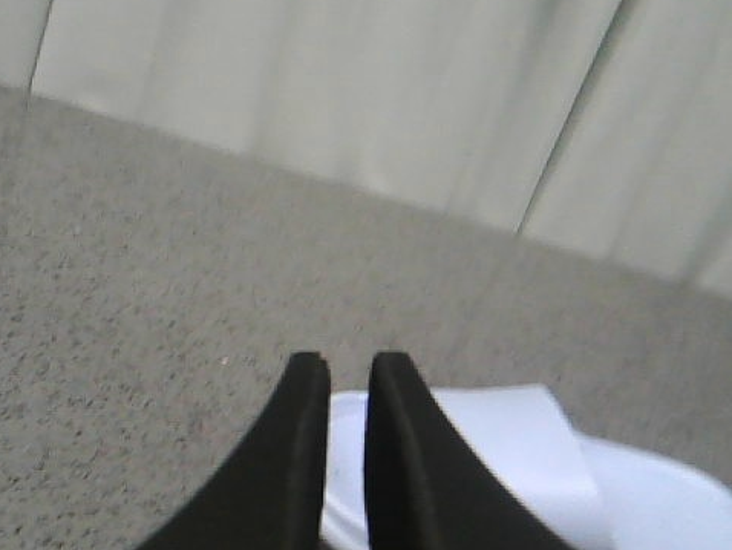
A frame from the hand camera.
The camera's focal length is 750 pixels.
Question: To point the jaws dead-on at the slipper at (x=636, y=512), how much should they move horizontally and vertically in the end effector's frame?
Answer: right: 135 millimeters / down: 192 millimeters

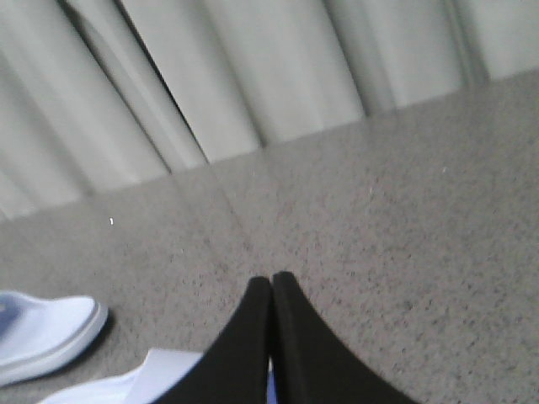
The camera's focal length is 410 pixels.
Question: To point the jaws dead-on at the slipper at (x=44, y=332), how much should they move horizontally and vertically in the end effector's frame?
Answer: left: 203 millimeters / down: 178 millimeters

